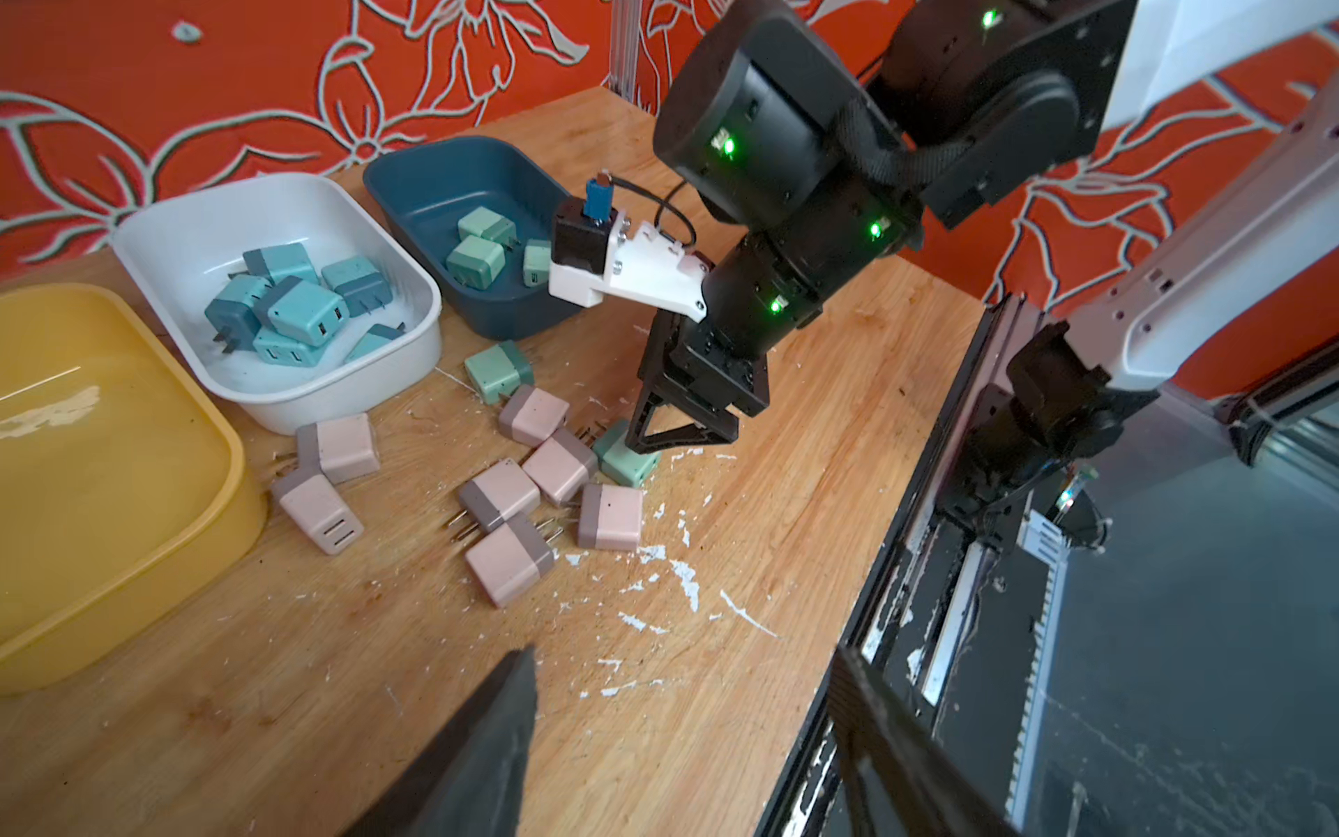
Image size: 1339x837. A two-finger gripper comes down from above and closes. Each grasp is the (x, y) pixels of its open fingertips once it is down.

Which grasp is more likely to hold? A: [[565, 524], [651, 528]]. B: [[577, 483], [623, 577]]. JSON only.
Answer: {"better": "A", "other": "blocked"}

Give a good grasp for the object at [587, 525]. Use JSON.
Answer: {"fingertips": [[567, 520], [653, 527]]}

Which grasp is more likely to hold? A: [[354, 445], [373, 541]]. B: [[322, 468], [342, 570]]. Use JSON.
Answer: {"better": "B", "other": "slips"}

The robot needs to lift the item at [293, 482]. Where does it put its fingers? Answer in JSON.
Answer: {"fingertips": [[323, 580], [340, 464]]}

